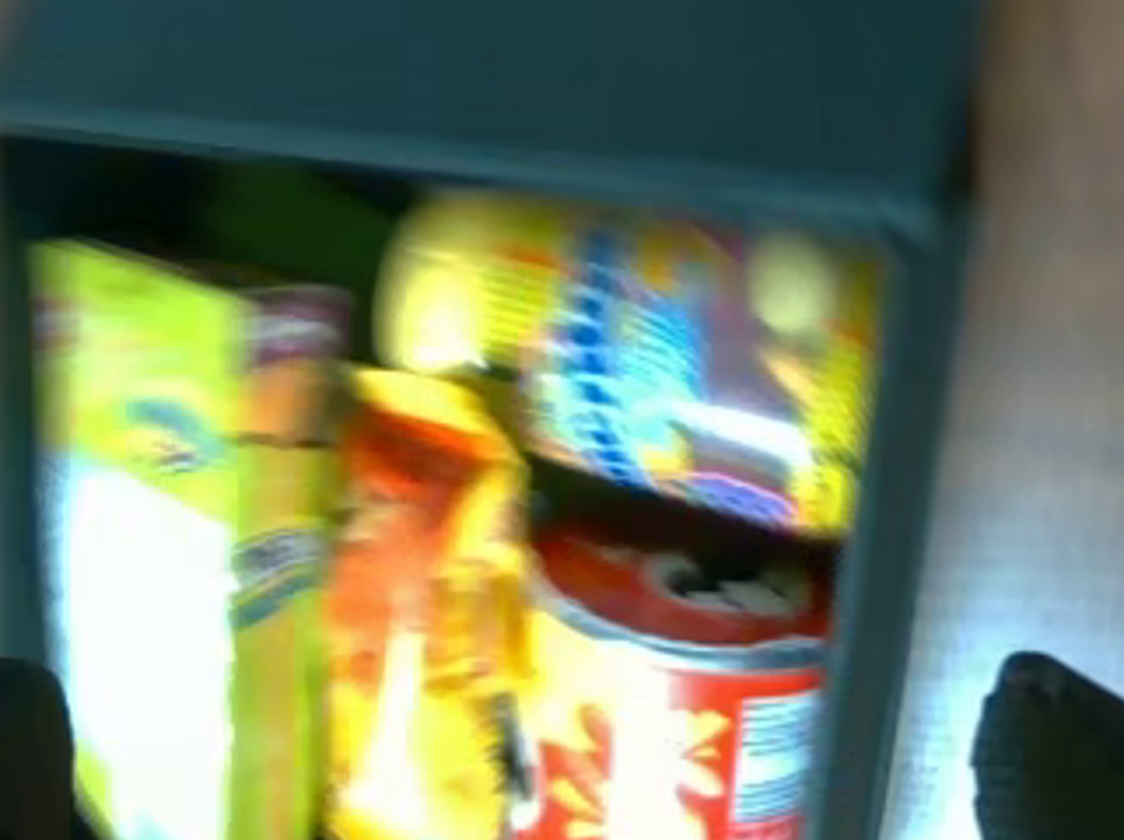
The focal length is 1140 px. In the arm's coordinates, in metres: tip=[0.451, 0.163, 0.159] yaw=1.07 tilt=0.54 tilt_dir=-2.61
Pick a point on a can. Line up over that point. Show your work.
Can: at (670, 701)
Where the gripper would land: (809, 447)
Error right in the image: about -0.020 m
Error up in the image: about -0.045 m
Image right, in the arm's axes = (cos(yaw), sin(yaw)) = (cos(1.07), sin(1.07)) = (0.480, 0.877)
Image up, in the arm's axes = (-sin(yaw), cos(yaw)) = (-0.877, 0.480)
Move = error right * image right + error up * image up = -0.020 * (0.480, 0.877) + (-0.045) * (-0.877, 0.480) = (0.030, -0.039) m
New position = tip + move = (0.451, 0.163) + (0.030, -0.039) = (0.481, 0.124) m
Distance to move = sqrt(0.030^2 + (-0.039)^2) = 0.049 m
Lined up to begin with (within 0.02 m)? 0.049 >= 0.02, so no
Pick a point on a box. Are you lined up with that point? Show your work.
Box: at (187, 355)
Where the gripper would land: (809, 447)
Error right in the image: about -0.122 m
Error up in the image: about 0.007 m
Image right, in the arm's axes = (cos(yaw), sin(yaw)) = (cos(1.07), sin(1.07)) = (0.480, 0.877)
Image up, in the arm's axes = (-sin(yaw), cos(yaw)) = (-0.877, 0.480)
Move = error right * image right + error up * image up = -0.122 * (0.480, 0.877) + 0.007 * (-0.877, 0.480) = (-0.065, -0.104) m
New position = tip + move = (0.451, 0.163) + (-0.065, -0.104) = (0.386, 0.059) m
Distance to move = sqrt((-0.065)^2 + (-0.104)^2) = 0.123 m
Lined up (within 0.02 m)? 0.123 >= 0.02, so no
